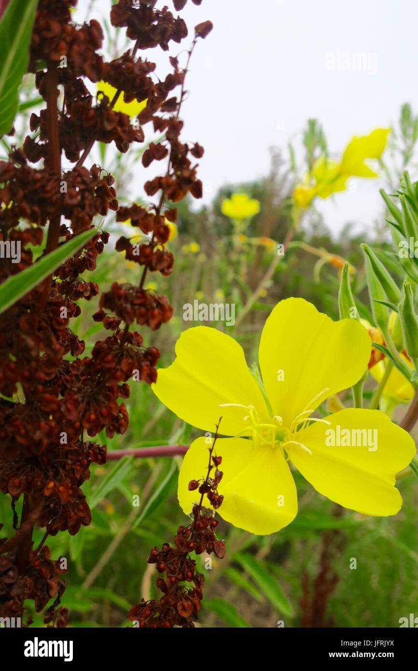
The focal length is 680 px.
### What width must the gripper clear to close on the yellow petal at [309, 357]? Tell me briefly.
Approximately 0.030m.

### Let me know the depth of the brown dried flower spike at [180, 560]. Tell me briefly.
Around 0.153m.

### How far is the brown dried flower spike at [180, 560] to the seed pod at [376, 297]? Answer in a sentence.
That's roughly 0.097m.

